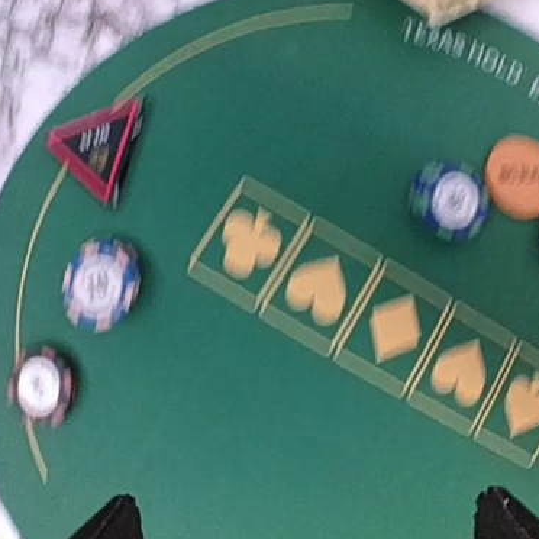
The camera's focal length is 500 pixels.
Query: Of the two sideways gaps around the blue disc at (448, 197), is the gap to the left border the larger one?
Result: yes
Query: With respect to the blue disc at (448, 197), does a leftward slide of the gripper in the camera image move it toward it or away from it?
Result: away from it
Query: Hooking the orange disc at (522, 171) and towing it rightward across the picture would take it which way, away from the centre or toward the centre?
Result: away from the centre
Query: Does the orange disc at (522, 171) come before or after the image centre in a right-to-left scan?
Result: before
